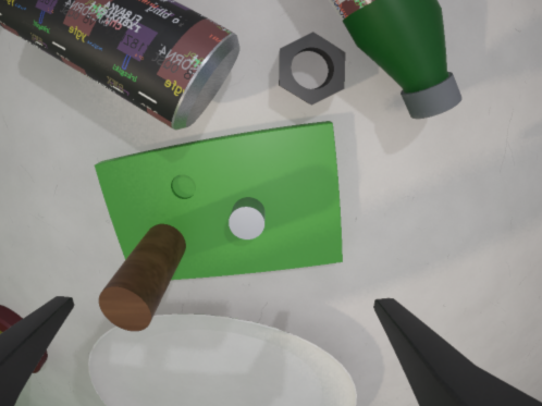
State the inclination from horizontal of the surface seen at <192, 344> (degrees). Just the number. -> 0
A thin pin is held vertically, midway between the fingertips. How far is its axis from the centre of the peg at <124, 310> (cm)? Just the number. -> 5.4
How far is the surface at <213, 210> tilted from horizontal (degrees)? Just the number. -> 0
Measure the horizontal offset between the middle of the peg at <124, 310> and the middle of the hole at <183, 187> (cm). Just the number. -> 3.9
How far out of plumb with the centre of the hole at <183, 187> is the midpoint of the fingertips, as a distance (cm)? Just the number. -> 3.5
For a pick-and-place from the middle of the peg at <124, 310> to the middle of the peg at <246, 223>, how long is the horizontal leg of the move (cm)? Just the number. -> 5.6
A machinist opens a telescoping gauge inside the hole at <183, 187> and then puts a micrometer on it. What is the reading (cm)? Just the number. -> 1.5
